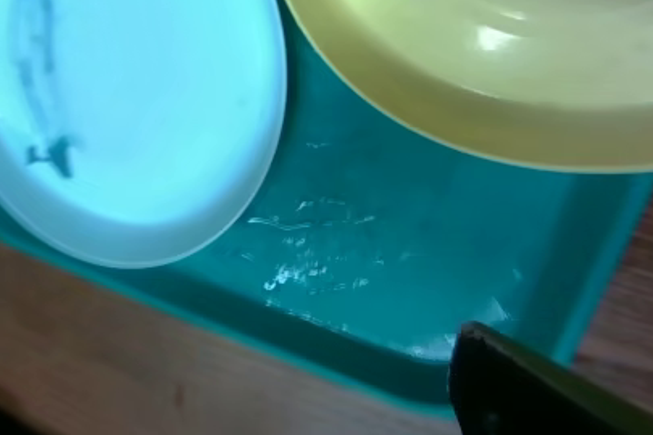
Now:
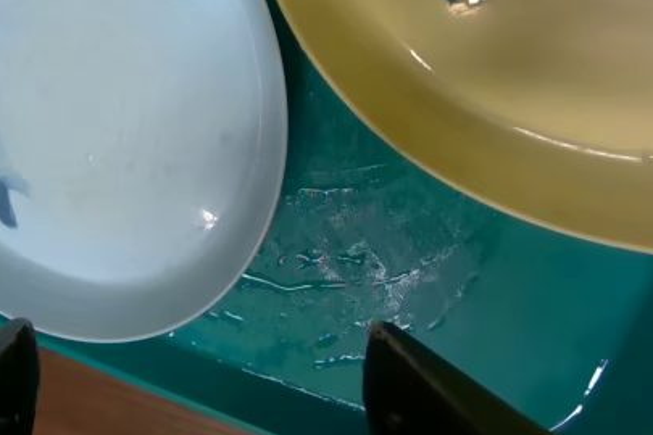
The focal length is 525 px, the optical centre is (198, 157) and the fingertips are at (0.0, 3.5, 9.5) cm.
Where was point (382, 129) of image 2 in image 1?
[360, 89]
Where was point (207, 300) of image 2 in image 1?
[217, 230]
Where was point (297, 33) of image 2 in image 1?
[296, 16]
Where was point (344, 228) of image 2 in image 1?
[329, 177]
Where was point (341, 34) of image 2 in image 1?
[326, 18]
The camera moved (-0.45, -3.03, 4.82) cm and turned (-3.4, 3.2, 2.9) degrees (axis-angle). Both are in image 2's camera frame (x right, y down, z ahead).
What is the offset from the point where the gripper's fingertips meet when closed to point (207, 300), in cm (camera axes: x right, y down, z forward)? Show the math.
Same point in image 1: (217, 230)
Lens distortion: small
With the camera's turn undone = (217, 230) rotated by (3.4, -3.2, -2.9) degrees = (191, 198)
Disparity in y = 198 − 300 = -102 px
Pixels from centre = 198 − 157 = 41 px
Depth = (focal length × move down − pixels from centre × move ahead) / disparity = (525 × (-3.03) − 41 × 4.82) / (-102) = (-1590.75 − 197.62) / (-102) = -1788.37 / (-102) = 17.5 cm
Right of the camera = (x − centre x) × depth / focal length = (207 − 198) × 17.5 / 525 = 0.3 cm
Down from the camera = (y − centre y) × depth / focal length = (300 − 157) × 17.5 / 525 = 4.8 cm
From the fingertips = (right, down, depth) − fingertips = (0.3, 4.8, 17.5) − (0.0, 3.5, 9.5) = (0.3, 1.3, 8.0) cm
Between the fingers? no
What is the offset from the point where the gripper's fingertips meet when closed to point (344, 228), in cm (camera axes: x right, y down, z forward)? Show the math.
Same point in image 1: (329, 177)
Lens distortion: small
With the camera's turn undone = (329, 177) rotated by (3.4, -3.2, -2.9) degrees = (298, 140)
Disparity in y = 140 − 228 = -88 px
Pixels from centre = 140 − 157 = -17 px
Depth = (focal length × move down − pixels from centre × move ahead) / disparity = (525 × (-3.03) − (-17) × 4.82) / (-88) = (-1590.75 − (-81.94)) / (-88) = -1508.81 / (-88) = 17.1 cm
Right of the camera = (x − centre x) × depth / focal length = (344 − 198) × 17.1 / 525 = 4.8 cm
Down from the camera = (y − centre y) × depth / focal length = (228 − 157) × 17.1 / 525 = 2.3 cm
From the fingertips = (right, down, depth) − fingertips = (4.8, 2.3, 17.1) − (0.0, 3.5, 9.5) = (4.8, -1.2, 7.6) cm
Between the fingers? no
